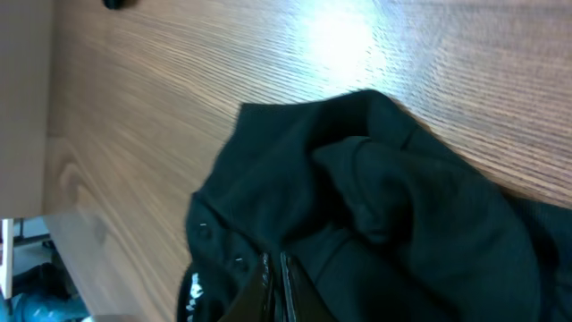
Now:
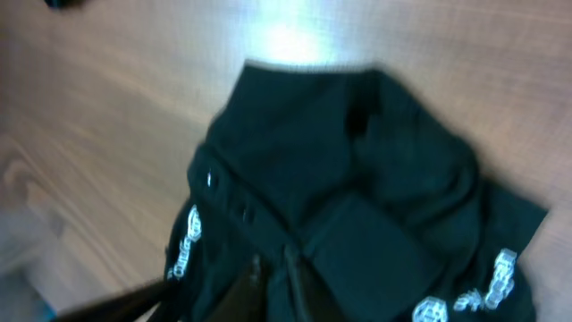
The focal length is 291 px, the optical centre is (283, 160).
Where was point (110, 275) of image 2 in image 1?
[146, 294]
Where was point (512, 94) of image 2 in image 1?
out of view
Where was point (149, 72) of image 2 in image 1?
[199, 68]
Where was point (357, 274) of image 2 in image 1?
out of view
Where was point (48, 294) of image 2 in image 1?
[89, 302]
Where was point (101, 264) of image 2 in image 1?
[138, 280]
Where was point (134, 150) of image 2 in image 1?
[178, 157]
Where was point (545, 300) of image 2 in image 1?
out of view
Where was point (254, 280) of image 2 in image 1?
on the gripper
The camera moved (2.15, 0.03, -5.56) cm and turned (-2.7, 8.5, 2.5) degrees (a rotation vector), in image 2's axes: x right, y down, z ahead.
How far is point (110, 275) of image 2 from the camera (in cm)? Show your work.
Match in image 1: (146, 294)
Lens distortion: small
Corrected for the turn = (146, 294) rotated by (2.7, -8.5, -2.5) degrees = (99, 295)
Parallax in y = 295 - 275 = 20 px
Pixels from centre = 295 - 160 = 135 px
Depth = (focal length * move down - pixels from centre * move ahead) / parallax = (291 * 0.03 - 135 * (-5.56)) / 20 = (8.73 - (-750.6)) / 20 = 759.33 / 20 = 38.0 cm
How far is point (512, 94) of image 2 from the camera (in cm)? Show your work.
Match in image 1: out of view, so can't triangulate
Depth by eye ~ 15.5 cm
